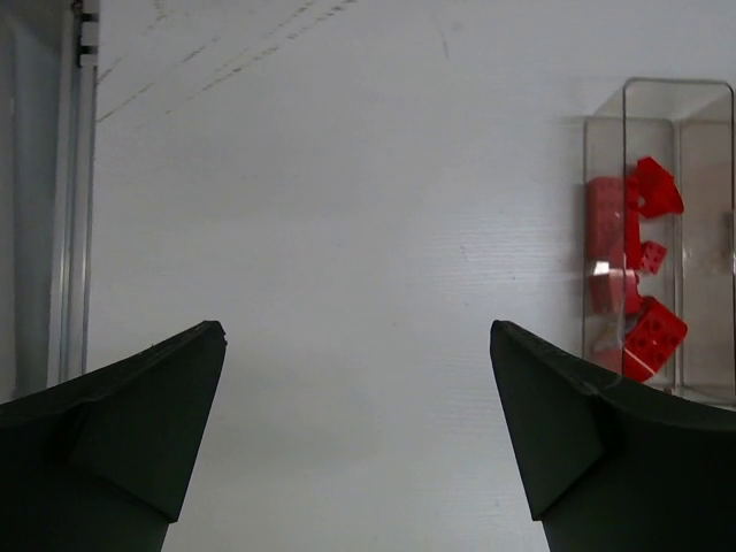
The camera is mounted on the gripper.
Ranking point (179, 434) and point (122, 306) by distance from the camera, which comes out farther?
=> point (122, 306)
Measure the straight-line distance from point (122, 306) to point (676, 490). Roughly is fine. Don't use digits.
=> fifteen inches
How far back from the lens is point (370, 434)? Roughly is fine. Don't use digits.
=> fourteen inches
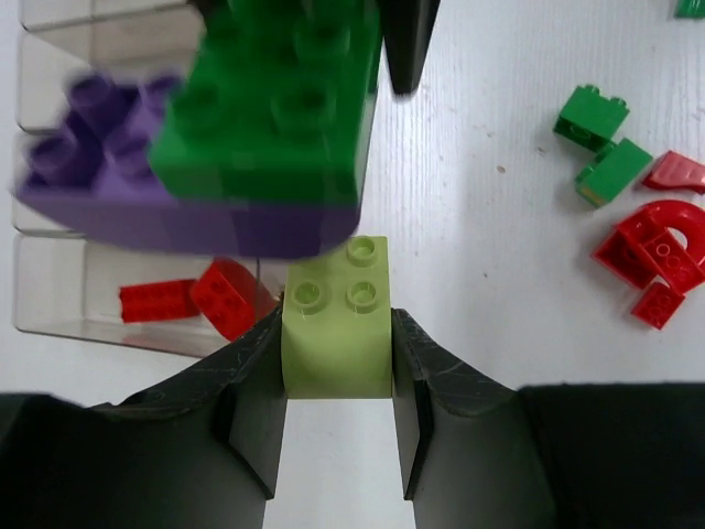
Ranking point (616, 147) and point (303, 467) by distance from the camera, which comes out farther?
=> point (303, 467)
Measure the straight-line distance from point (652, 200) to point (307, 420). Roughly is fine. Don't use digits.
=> eleven inches
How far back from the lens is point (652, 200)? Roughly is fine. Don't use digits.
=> ten inches
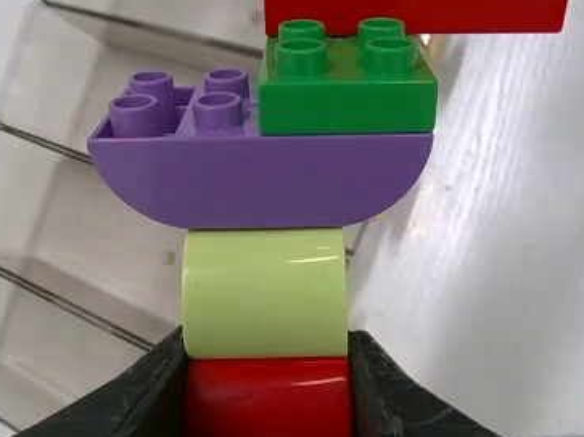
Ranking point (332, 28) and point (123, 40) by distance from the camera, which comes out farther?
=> point (123, 40)
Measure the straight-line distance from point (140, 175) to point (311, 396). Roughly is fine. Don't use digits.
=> two inches
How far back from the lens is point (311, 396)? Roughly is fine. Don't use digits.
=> five inches
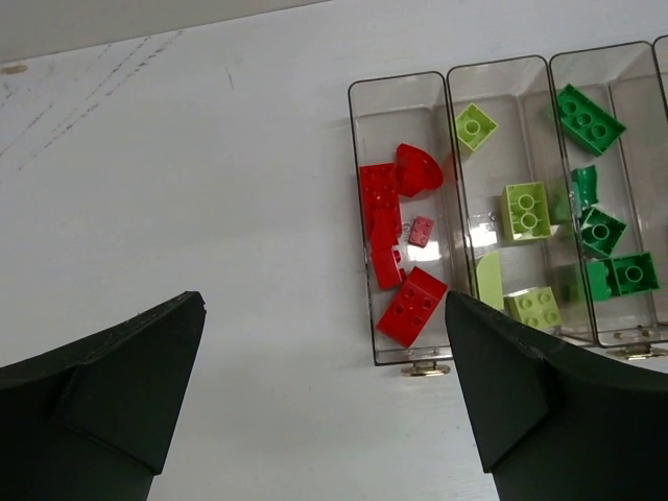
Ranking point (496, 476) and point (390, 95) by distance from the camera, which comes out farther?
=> point (390, 95)
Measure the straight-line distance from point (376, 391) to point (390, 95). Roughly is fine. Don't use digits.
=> ten inches
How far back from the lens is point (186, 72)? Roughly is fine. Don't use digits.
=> sixteen inches
